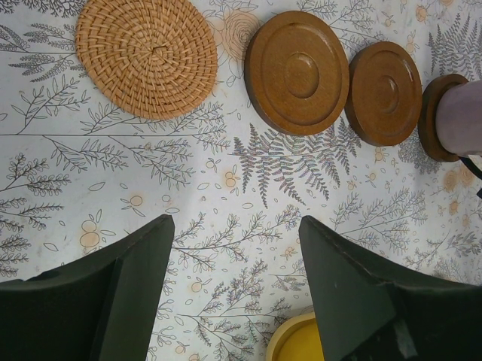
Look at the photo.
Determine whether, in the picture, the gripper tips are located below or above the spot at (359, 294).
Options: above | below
above

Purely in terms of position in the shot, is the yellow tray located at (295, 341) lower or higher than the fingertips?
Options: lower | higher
lower

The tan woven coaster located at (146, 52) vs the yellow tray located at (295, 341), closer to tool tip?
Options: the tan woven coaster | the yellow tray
the tan woven coaster

